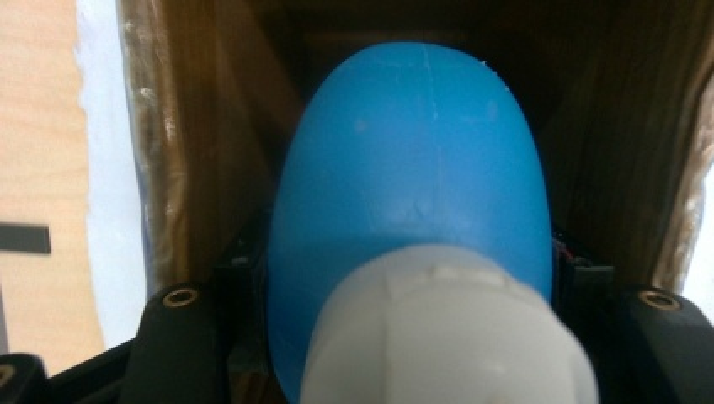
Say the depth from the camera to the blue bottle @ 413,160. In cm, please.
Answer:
The depth is 6.8 centimeters.
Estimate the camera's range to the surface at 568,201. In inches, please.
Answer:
I'd estimate 3.6 inches.
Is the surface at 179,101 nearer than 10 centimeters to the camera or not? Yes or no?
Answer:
Yes.
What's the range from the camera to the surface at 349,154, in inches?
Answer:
Roughly 2.7 inches from the viewpoint.
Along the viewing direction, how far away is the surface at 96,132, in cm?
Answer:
Its depth is about 23.2 centimeters.
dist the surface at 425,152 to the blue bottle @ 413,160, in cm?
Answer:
About 0.3 centimeters, straight-line.
